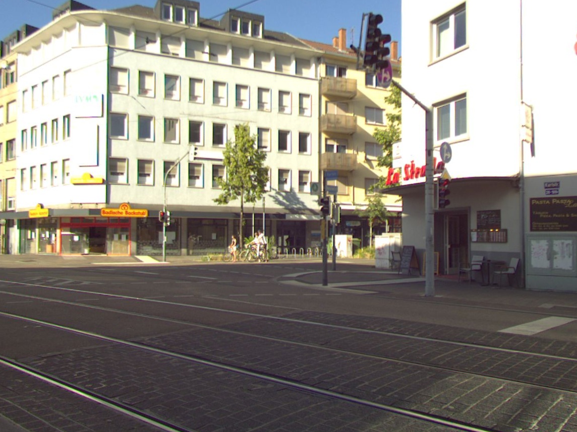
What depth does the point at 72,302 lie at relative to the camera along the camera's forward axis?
10.7m

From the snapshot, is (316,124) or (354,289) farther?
(316,124)

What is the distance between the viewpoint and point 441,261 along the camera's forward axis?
61.1 ft

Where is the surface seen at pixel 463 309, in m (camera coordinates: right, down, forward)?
(3.87, 2.02, 11.14)

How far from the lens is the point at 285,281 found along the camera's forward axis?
1772cm

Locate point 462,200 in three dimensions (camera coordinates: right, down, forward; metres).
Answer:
(5.94, -0.53, 17.26)

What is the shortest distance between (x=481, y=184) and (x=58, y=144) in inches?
1186

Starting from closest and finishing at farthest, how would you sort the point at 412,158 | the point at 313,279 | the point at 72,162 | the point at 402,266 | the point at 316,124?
the point at 313,279 → the point at 412,158 → the point at 402,266 → the point at 72,162 → the point at 316,124

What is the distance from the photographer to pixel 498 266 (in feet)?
50.7

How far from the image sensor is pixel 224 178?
125 feet

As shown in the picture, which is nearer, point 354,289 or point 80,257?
point 354,289

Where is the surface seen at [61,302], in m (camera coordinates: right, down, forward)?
(-4.96, 1.84, 10.90)

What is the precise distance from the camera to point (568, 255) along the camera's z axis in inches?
551

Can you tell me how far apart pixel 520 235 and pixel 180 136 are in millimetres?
26569

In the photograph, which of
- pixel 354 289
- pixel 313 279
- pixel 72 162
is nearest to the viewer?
pixel 354 289

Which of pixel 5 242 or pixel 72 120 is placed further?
pixel 5 242

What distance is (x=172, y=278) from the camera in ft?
59.1

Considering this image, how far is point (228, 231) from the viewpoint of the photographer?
124 ft

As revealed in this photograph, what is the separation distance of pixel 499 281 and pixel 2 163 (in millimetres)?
41398

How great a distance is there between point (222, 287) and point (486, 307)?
24.1ft

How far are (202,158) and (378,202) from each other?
44.4ft

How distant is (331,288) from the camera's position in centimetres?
1557

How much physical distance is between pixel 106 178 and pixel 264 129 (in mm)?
12446
